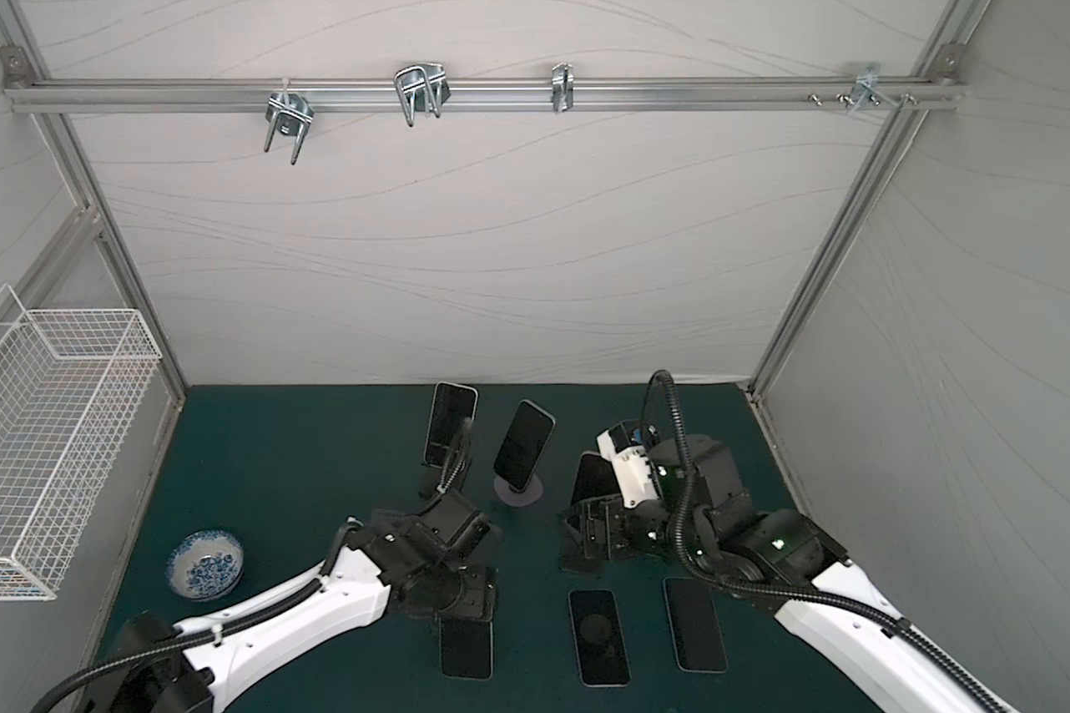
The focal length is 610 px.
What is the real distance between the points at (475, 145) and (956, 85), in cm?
62.9
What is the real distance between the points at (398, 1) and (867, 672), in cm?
87.0
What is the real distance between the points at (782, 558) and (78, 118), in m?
1.017
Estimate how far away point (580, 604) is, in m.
0.934
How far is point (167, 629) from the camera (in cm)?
45.1
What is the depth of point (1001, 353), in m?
0.747
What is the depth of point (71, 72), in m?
0.836
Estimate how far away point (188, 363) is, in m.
1.233
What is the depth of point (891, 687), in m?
0.448
